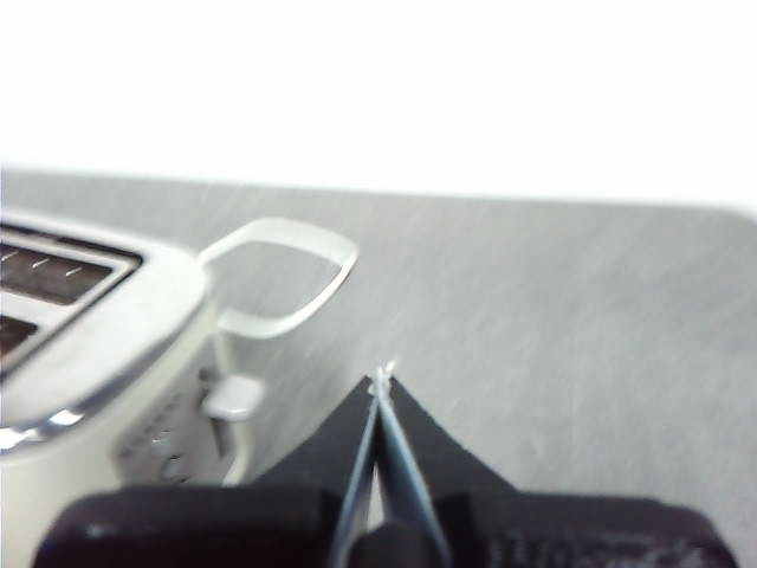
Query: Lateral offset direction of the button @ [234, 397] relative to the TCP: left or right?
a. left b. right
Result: a. left
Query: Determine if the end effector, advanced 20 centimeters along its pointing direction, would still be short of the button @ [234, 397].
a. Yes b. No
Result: b. No
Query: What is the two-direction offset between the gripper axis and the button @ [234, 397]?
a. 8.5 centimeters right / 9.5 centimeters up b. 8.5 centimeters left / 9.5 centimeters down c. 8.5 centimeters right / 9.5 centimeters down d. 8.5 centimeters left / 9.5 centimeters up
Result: b. 8.5 centimeters left / 9.5 centimeters down
